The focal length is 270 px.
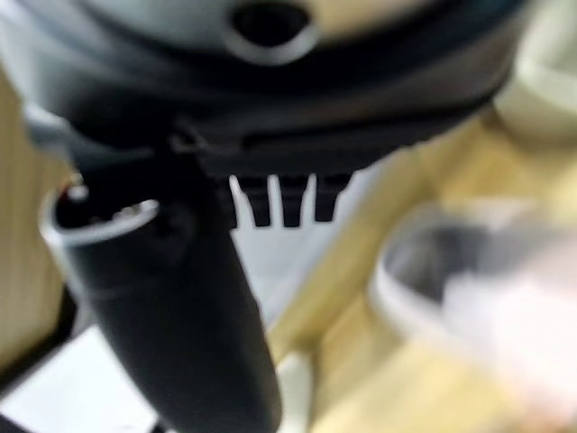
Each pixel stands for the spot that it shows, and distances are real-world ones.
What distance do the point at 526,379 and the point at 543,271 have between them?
0.061 meters

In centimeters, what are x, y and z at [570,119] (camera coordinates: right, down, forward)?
(20.6, -7.7, 19.6)

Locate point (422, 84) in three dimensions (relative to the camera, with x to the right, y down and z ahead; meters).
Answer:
(0.023, -0.024, 0.047)

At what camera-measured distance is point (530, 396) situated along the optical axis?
17.1cm

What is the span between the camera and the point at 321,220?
0.160 meters

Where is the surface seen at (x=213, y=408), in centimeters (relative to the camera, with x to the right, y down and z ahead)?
(-2.2, 5.3, 7.9)

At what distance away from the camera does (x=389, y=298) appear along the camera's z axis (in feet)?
0.719

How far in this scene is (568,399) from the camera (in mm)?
128

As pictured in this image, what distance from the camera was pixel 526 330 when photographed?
6.02 inches

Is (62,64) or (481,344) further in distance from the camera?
(481,344)

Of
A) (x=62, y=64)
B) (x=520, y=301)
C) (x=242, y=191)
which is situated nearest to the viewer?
(x=62, y=64)

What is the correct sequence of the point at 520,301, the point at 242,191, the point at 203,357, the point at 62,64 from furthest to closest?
the point at 520,301 → the point at 242,191 → the point at 203,357 → the point at 62,64

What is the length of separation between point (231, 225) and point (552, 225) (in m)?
0.199

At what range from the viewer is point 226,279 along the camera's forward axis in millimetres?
69

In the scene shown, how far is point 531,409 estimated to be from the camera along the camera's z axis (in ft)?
0.540

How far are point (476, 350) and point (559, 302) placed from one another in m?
0.055

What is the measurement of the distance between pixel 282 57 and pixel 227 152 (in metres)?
0.024

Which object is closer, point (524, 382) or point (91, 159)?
point (91, 159)

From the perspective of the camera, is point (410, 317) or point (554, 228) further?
point (410, 317)

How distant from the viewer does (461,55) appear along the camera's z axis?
0.044 metres

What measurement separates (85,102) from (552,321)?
0.699ft

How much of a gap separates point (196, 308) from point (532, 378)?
0.597ft

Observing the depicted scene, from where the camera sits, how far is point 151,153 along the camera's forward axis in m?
0.055
